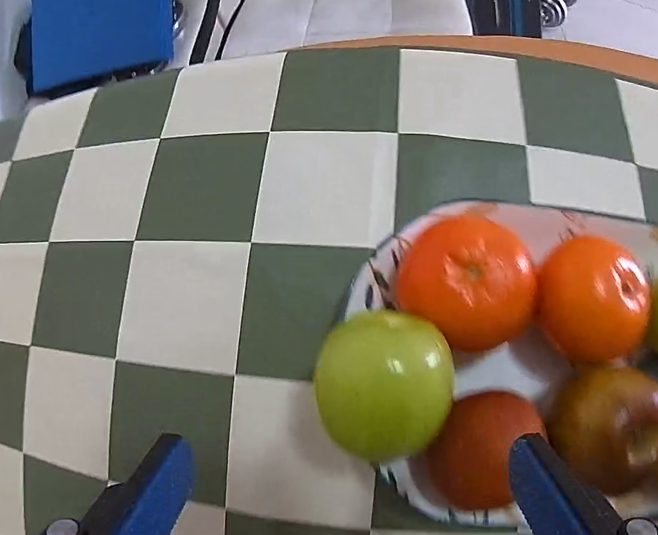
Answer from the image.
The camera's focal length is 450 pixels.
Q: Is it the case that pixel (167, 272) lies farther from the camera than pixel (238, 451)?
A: yes
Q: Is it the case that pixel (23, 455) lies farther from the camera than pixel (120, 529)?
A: yes
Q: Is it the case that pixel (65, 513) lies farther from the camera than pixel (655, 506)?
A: yes
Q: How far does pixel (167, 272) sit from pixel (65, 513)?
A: 17.6cm
